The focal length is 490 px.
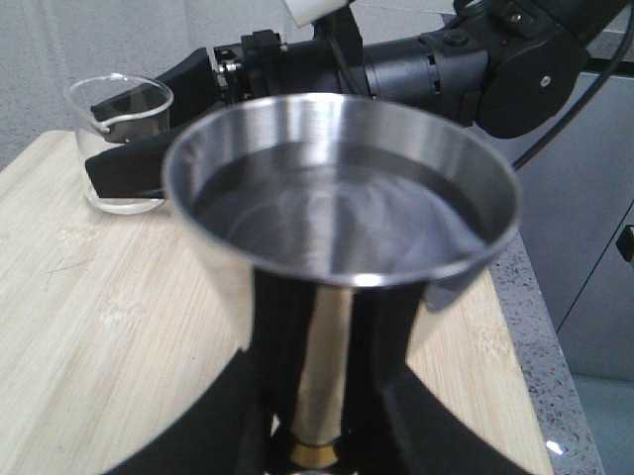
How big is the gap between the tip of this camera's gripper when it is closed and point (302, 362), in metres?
0.06

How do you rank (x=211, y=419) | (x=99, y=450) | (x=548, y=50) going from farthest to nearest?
(x=548, y=50)
(x=99, y=450)
(x=211, y=419)

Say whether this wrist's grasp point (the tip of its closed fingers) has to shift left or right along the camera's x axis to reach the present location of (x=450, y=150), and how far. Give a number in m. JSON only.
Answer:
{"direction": "right", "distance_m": 0.022}

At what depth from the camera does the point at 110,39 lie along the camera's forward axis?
1.843ft

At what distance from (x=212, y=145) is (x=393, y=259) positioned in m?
0.04

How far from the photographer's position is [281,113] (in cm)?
8.1

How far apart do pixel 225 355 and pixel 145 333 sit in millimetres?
36

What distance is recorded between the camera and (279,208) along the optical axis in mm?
84

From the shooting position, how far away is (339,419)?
0.250ft

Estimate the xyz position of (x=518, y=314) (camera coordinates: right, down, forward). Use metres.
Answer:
(0.104, 0.050, 0.254)

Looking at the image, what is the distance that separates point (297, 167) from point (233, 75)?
18.9 cm

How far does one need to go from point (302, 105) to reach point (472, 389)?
0.16 metres

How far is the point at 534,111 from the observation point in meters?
0.28

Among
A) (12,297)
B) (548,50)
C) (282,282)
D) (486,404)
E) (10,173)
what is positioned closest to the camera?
(282,282)

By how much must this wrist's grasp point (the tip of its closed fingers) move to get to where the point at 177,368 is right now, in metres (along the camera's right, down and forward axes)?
(-0.054, 0.026, 0.076)

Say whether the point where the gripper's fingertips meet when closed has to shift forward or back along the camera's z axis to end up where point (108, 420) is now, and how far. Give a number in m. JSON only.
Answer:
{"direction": "forward", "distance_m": 0.058}

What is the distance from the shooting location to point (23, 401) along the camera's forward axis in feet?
0.58

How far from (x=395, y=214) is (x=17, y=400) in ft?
0.55

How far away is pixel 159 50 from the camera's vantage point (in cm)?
60.2

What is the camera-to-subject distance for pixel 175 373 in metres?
0.19

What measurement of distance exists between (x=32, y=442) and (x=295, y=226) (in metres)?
0.14

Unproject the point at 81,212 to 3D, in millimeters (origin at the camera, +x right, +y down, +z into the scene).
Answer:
(-126, -3, 262)

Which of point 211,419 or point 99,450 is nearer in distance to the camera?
point 211,419

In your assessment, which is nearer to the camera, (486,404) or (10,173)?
(486,404)

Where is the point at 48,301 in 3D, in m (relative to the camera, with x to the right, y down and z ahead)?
(-0.117, 0.036, 0.214)

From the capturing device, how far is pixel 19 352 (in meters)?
0.19

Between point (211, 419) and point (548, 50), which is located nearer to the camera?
point (211, 419)
